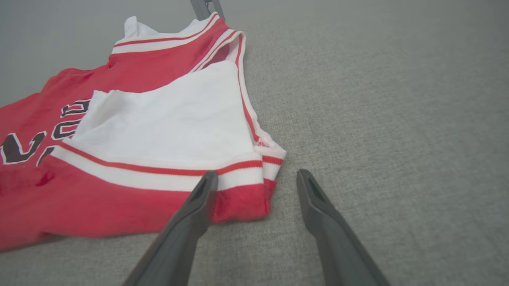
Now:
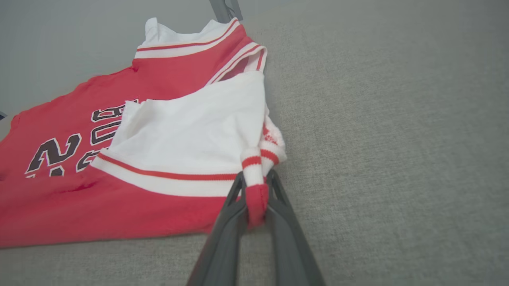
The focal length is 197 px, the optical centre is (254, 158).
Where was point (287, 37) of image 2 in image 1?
[274, 32]
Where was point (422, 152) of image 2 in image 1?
[427, 141]
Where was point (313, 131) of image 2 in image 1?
[308, 124]
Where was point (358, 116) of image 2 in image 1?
[356, 107]
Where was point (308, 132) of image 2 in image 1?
[302, 124]
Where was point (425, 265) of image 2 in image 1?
[448, 267]
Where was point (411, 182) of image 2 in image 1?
[421, 174]
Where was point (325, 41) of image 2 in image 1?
[313, 35]
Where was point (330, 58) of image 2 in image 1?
[320, 51]
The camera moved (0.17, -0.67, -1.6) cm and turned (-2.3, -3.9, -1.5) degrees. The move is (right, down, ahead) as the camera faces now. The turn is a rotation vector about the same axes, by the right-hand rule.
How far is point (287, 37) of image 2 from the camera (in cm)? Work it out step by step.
In image 1: (274, 32)
Lens distortion: small
Without the rotation = (274, 32) rotated by (2.3, 3.9, 1.5) degrees = (292, 20)
Parallax in y = 20 - 37 = -17 px
Pixels from centre = 20 - 158 = -138 px
Depth = (focal length * move down - pixels from centre * move ahead) / parallax = (197 * (-0.67) - (-138) * (-1.6)) / (-17) = (-131.99 - 220.8) / (-17) = -352.79 / (-17) = 20.8 cm
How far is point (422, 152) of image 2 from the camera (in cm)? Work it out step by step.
In image 1: (427, 141)
Lens distortion: too large to triangulate
Depth by eye ~ 10.9 cm
